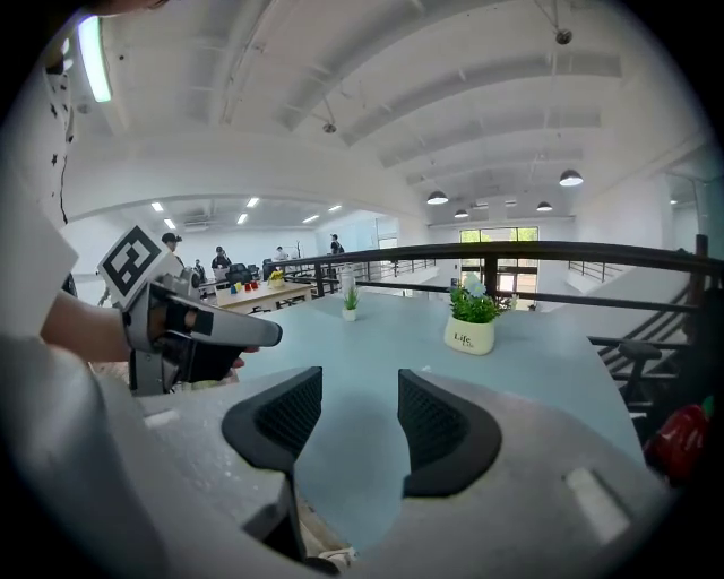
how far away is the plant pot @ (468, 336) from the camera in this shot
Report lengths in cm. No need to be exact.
Approx. 35 centimetres

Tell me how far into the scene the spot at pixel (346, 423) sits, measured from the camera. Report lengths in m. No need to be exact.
Approx. 0.22 metres

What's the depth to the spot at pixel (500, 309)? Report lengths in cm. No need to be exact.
Approx. 31 centimetres

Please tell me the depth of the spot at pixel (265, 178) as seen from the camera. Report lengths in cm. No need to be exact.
Approx. 240 centimetres

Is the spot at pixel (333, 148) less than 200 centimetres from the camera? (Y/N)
N

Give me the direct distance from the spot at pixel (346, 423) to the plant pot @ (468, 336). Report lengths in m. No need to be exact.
Approx. 0.32 metres

